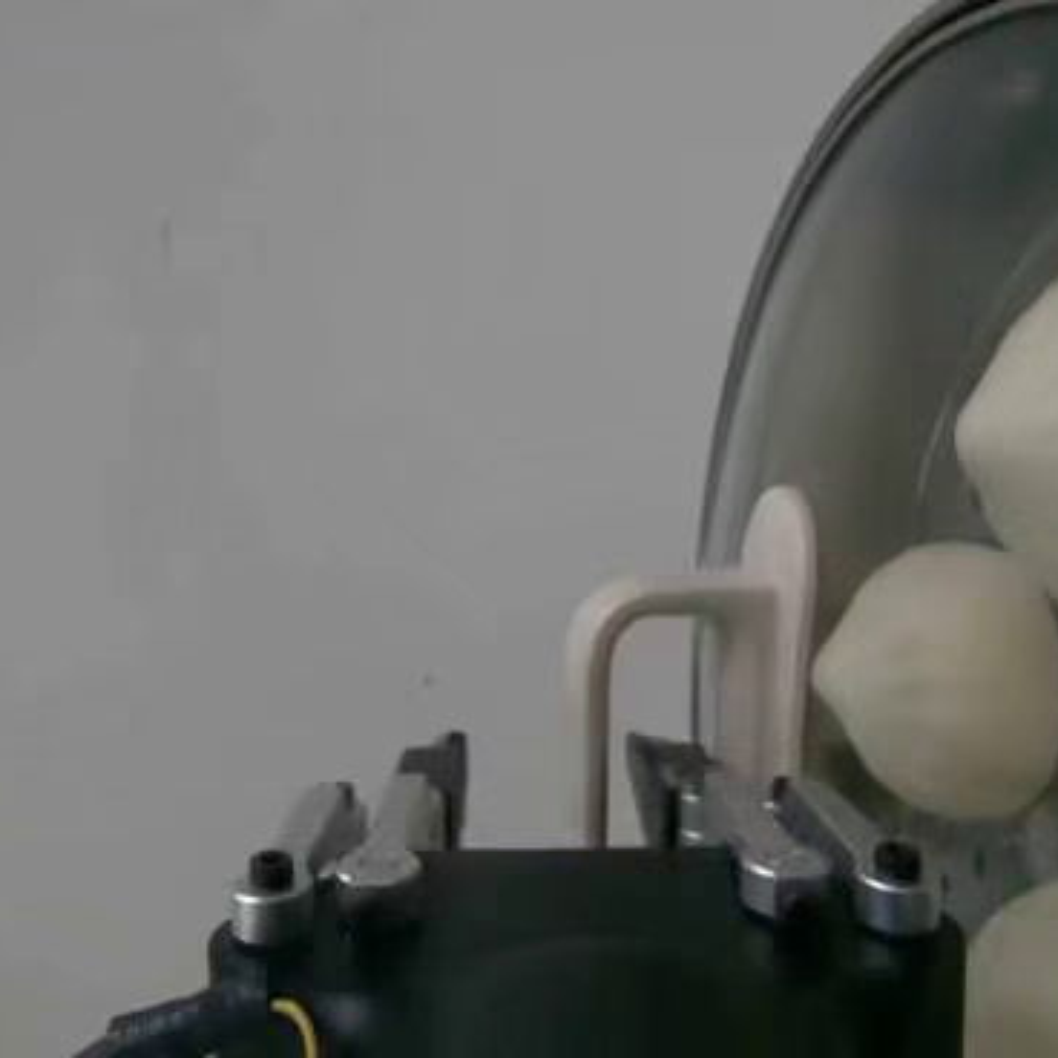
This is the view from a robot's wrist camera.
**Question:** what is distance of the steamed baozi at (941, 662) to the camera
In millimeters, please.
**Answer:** The camera is 241 mm from the steamed baozi at (941, 662).

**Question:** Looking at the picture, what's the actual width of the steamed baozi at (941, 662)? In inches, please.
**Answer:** Approximately 2.5 in.

